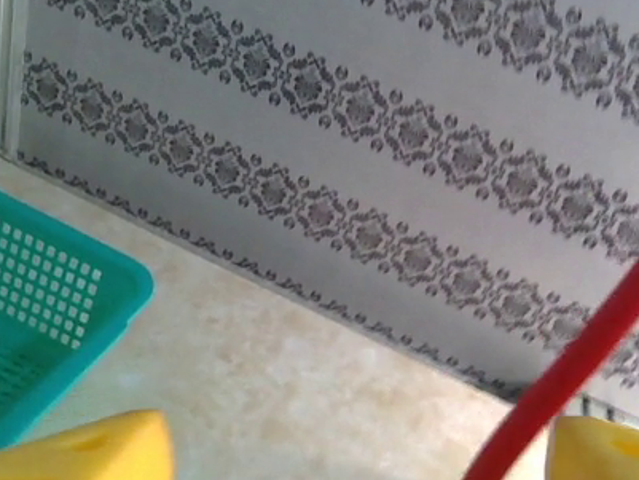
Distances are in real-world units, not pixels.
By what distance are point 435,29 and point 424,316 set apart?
32.2 cm

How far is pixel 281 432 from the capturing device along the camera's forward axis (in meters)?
0.545

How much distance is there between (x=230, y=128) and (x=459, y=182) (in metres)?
0.257

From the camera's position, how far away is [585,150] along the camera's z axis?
0.580 meters

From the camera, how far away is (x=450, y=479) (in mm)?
558

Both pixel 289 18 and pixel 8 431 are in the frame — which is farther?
pixel 289 18

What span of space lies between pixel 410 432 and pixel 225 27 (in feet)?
1.445

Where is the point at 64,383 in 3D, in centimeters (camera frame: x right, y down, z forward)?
(-15.5, 8.7, 39.4)

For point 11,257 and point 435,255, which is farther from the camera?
point 435,255

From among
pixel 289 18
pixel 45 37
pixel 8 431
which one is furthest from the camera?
pixel 45 37

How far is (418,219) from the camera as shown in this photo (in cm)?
67.1

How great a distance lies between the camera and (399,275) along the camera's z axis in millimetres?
711

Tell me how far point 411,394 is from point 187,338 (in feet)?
0.742

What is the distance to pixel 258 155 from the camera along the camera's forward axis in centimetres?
70.0

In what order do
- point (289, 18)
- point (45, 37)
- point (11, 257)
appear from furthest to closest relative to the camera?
point (45, 37) > point (289, 18) > point (11, 257)

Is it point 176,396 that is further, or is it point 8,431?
point 176,396

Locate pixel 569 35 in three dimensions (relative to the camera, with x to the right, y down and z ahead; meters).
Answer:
(0.223, -0.181, 0.538)

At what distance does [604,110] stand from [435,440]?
34.4 cm

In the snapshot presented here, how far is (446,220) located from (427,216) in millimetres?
21

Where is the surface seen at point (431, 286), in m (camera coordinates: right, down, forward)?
(0.126, 0.052, 0.704)

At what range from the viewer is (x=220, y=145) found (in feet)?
2.332

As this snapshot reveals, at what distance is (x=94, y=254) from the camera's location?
1.634 feet

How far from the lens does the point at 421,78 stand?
60.0 cm
